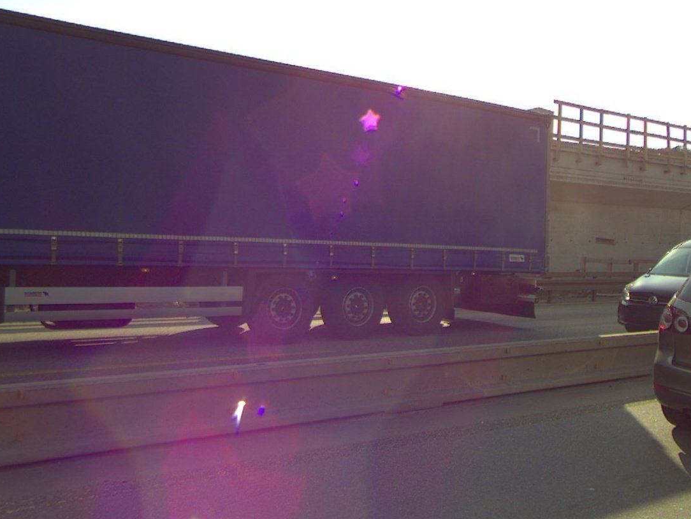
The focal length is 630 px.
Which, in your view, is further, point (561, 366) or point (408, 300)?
point (408, 300)

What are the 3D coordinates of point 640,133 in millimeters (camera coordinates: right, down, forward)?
(11611, -4787, 25071)

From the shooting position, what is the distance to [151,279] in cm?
845

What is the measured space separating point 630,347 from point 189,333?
6.47m

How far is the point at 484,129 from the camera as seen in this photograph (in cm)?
1133

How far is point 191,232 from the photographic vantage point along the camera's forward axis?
27.8ft

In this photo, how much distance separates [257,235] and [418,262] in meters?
2.98

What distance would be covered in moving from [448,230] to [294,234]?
3.01 meters

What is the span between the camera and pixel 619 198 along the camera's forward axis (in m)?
26.3

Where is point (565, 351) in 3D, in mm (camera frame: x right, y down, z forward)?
(2466, 991, 7167)

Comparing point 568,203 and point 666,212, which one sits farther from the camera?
point 666,212

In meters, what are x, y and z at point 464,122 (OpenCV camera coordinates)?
(2.07, -2.29, 11.00)

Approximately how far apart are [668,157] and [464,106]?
1910cm

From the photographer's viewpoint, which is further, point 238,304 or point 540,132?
point 540,132

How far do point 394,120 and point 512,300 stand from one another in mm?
4651

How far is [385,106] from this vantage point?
33.2 feet

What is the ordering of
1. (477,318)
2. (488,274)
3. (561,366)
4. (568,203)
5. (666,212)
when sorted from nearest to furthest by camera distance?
(561,366), (488,274), (477,318), (568,203), (666,212)

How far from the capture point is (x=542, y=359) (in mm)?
6927

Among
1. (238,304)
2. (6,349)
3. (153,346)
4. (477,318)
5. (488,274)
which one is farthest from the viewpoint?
(477,318)

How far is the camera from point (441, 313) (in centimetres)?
1097

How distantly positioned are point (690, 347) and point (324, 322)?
746 cm

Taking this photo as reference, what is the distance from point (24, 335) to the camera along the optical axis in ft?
29.3

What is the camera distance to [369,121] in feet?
32.7
